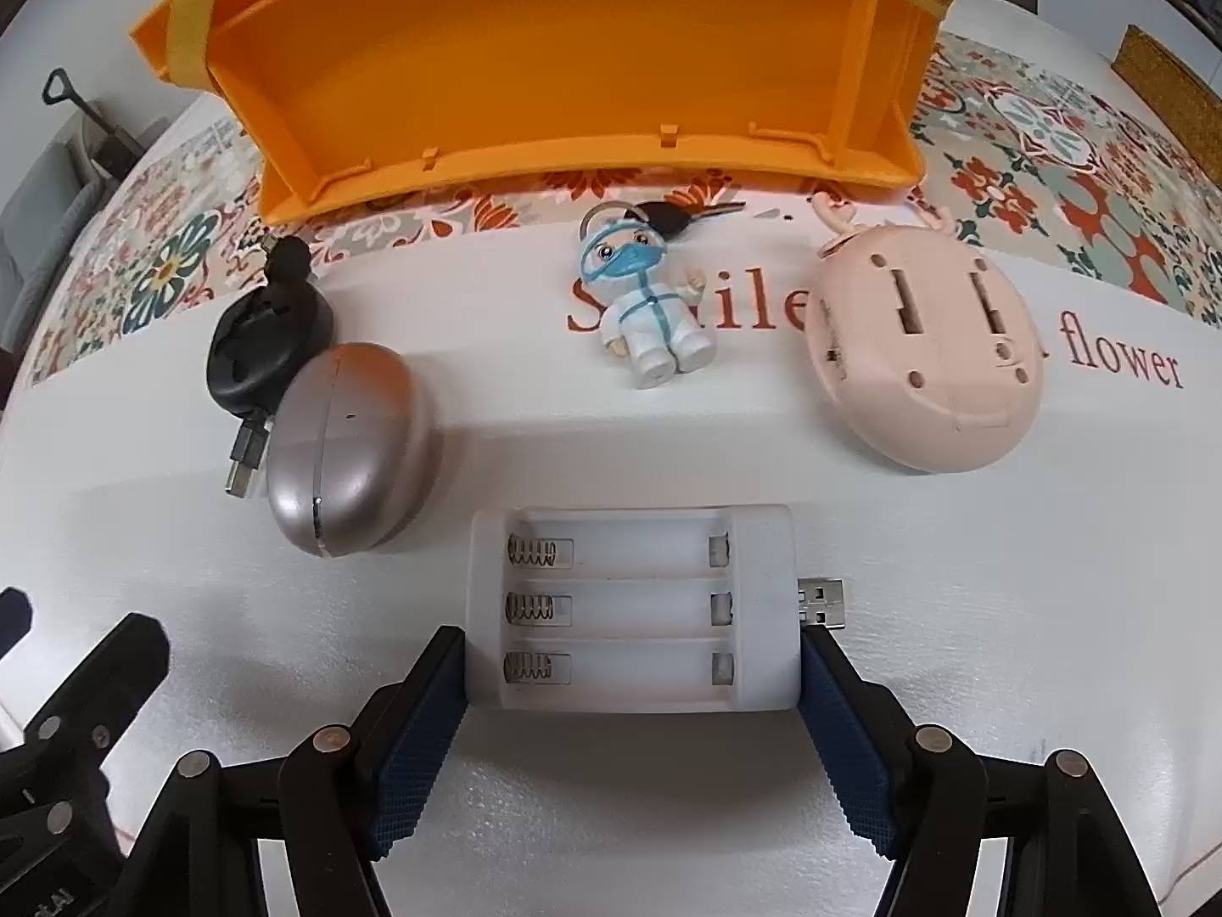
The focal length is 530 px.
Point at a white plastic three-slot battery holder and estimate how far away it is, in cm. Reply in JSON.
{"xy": [632, 605], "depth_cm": 11.6}
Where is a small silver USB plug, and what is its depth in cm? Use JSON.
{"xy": [821, 597], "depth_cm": 12.4}
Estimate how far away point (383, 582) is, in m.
0.136
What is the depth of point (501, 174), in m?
0.164
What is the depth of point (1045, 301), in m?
0.148
